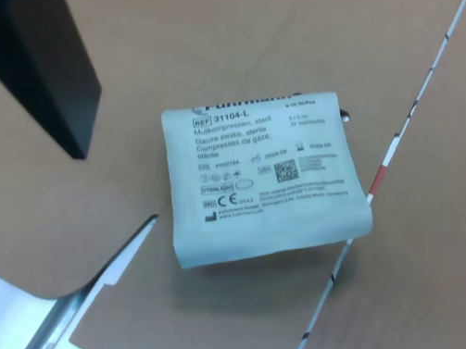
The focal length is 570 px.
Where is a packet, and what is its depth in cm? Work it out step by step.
Pixel: (265, 178)
Edge pixels: (171, 190), (353, 168)
Span in the image = √((353 - 171)² + (190 - 168)²) = 183 px
Actual span ≈ 6.9 cm
Depth = focal length · actual span / span in the image = 570 · 6.9 / 183 = 21.5 cm
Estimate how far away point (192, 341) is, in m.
0.21
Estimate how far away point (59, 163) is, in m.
0.25
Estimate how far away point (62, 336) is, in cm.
21.6
